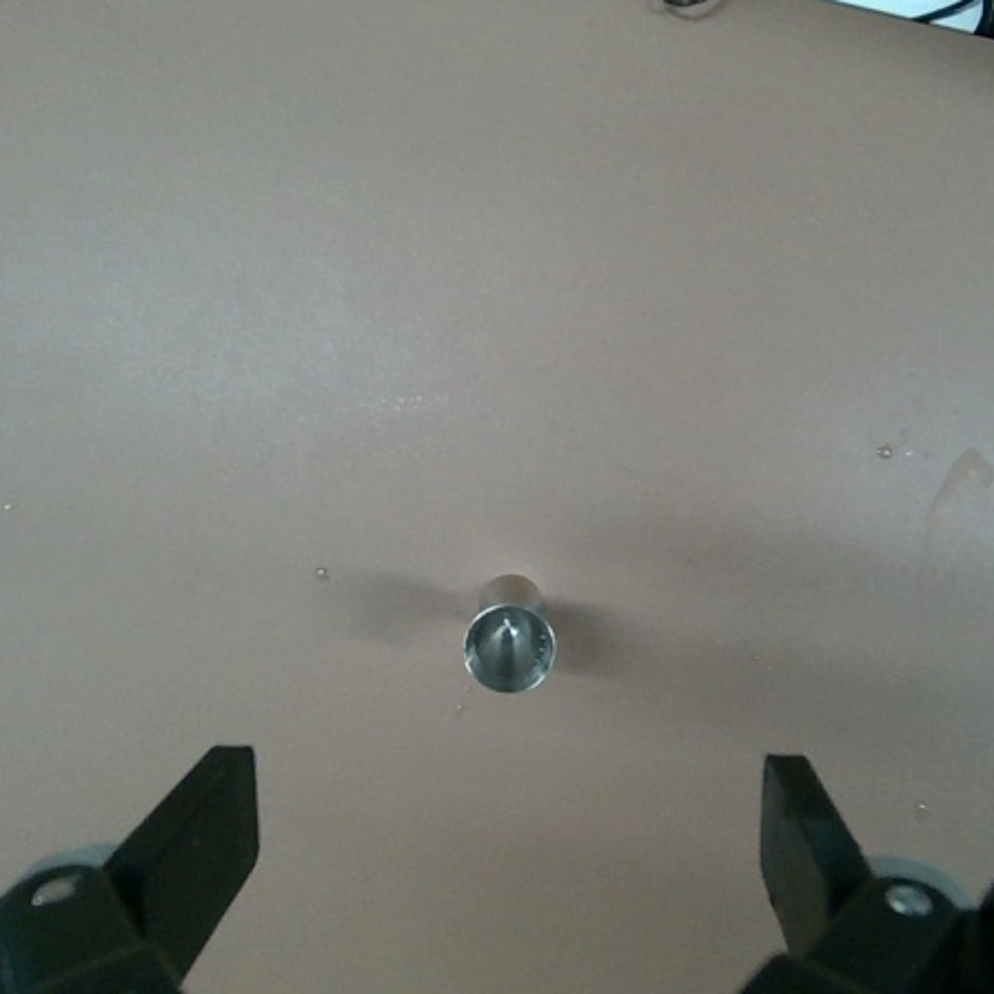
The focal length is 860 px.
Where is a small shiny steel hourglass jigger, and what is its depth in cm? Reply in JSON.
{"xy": [509, 648], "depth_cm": 46.3}
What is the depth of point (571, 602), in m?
0.57
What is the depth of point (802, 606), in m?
0.58
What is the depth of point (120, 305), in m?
0.55
